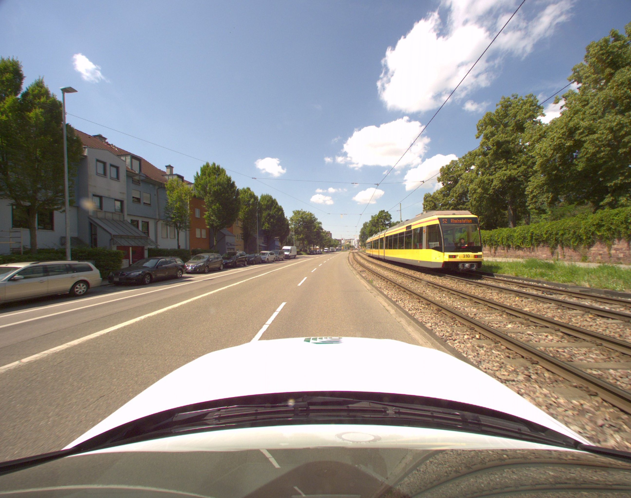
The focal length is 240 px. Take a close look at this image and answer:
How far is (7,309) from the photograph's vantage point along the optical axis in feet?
25.4

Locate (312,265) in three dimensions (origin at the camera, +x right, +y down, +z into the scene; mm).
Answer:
(-654, 1695, 22241)

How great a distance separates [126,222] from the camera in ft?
65.3

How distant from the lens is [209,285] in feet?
35.7

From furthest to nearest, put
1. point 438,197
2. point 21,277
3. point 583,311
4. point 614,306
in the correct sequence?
1. point 438,197
2. point 21,277
3. point 614,306
4. point 583,311

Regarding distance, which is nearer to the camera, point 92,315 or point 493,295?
point 92,315

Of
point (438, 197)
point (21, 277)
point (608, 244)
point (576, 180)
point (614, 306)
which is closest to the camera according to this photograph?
point (614, 306)

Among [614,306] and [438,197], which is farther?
[438,197]

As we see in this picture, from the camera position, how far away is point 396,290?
8592mm

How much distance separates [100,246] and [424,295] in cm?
2139

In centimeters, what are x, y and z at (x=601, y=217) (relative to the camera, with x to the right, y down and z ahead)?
(1621, -169, 1362)

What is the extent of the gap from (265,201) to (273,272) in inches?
1445

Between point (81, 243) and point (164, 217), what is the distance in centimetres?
857

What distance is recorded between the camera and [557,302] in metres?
5.96

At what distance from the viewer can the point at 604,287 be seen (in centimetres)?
717

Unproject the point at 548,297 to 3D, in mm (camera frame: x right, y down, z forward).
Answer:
(6820, 1468, 7040)

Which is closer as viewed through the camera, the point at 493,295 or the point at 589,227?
the point at 493,295

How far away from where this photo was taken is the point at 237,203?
1211 inches

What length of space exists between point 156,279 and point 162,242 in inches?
527

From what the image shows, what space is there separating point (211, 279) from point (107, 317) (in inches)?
337

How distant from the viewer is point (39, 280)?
28.0 ft

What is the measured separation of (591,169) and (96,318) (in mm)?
30397

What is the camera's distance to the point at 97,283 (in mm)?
10706
